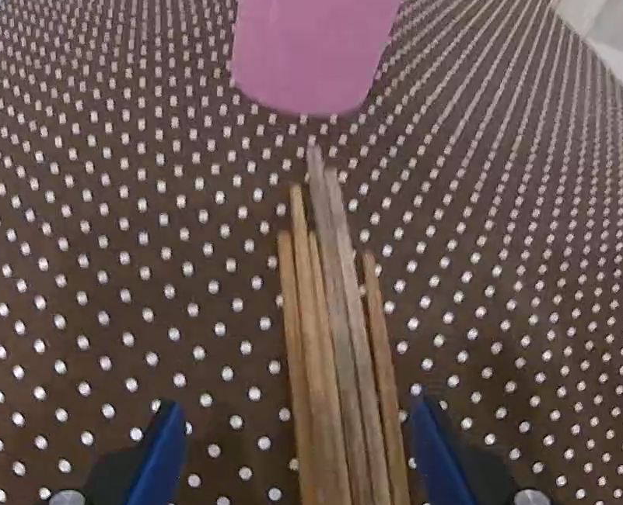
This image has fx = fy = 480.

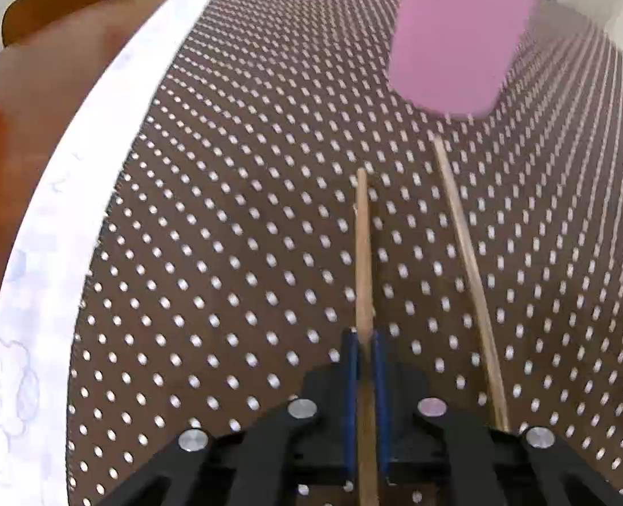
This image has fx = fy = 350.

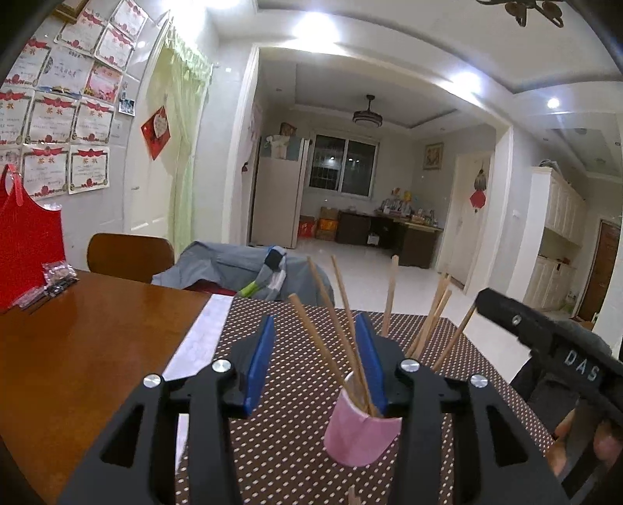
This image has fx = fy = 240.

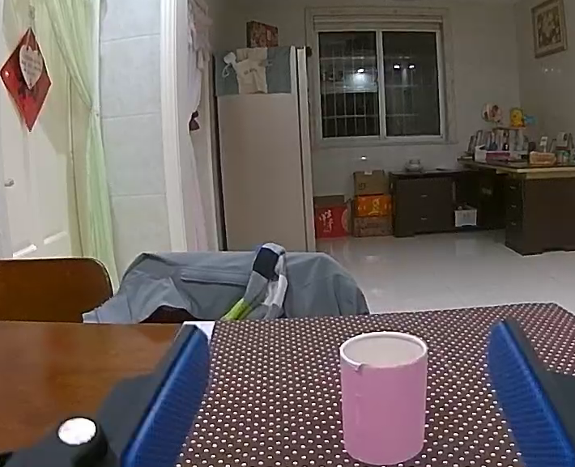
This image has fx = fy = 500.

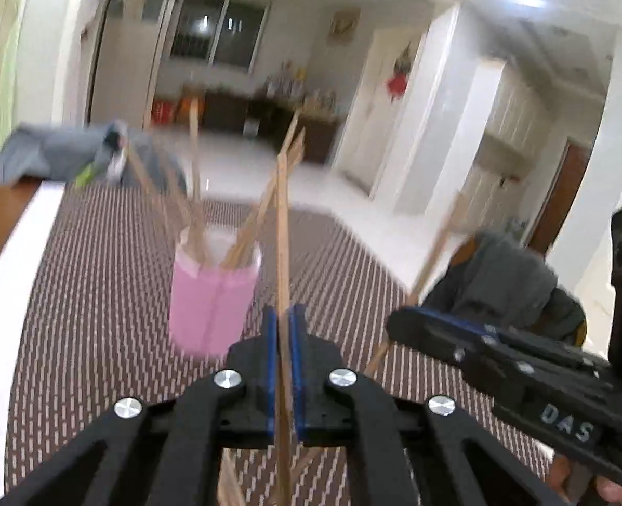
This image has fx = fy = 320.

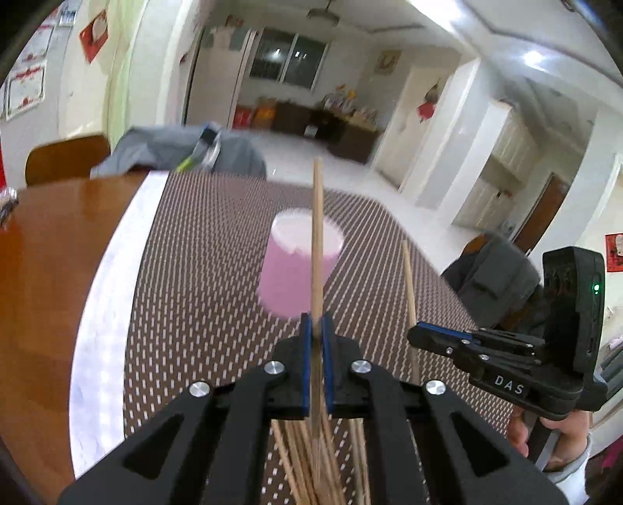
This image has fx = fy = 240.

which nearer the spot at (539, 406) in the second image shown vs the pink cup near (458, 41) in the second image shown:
the spot at (539, 406) in the second image shown
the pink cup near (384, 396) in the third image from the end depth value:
0.412m
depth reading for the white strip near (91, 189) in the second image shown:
0.175m
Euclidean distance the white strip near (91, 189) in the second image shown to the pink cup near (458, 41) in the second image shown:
0.221m
